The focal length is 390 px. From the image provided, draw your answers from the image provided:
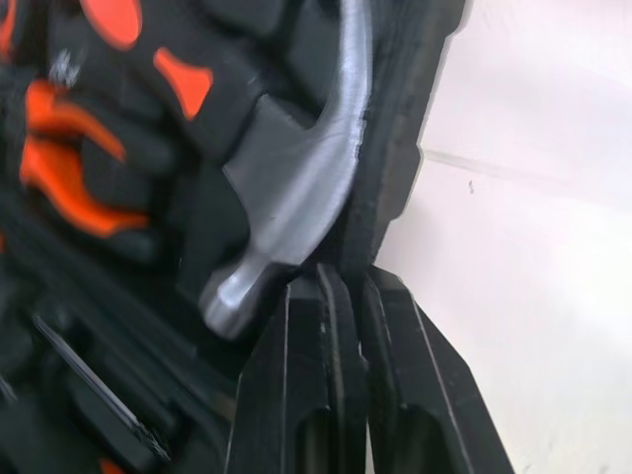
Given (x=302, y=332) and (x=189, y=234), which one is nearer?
(x=302, y=332)

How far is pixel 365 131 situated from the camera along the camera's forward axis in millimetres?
82

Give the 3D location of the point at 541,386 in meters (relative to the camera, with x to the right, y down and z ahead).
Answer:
(0.068, 0.044, 0.113)

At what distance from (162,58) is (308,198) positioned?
2.36 inches

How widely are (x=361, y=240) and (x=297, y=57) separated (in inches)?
1.93

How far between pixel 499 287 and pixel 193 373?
0.105 meters

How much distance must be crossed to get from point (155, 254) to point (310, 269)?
67 mm

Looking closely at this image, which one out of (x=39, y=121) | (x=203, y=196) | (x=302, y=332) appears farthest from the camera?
(x=39, y=121)

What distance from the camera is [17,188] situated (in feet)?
0.540

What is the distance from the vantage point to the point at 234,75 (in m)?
0.096

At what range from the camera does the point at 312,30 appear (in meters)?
0.094

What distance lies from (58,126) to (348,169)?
0.127 metres

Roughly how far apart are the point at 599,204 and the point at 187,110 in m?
0.144

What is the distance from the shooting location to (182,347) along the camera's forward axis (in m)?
0.118

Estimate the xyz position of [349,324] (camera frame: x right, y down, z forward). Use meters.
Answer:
(0.006, 0.016, 0.070)

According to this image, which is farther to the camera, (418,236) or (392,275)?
(418,236)

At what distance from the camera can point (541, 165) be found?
0.505ft

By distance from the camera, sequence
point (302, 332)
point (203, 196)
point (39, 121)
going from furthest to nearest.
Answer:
point (39, 121), point (203, 196), point (302, 332)

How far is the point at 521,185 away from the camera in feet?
0.498

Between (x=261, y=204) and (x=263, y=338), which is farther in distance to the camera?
(x=261, y=204)

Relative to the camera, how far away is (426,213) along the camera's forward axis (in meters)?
0.158

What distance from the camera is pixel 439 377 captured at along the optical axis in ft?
0.203

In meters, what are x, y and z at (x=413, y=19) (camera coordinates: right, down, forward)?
(0.020, -0.044, 0.076)
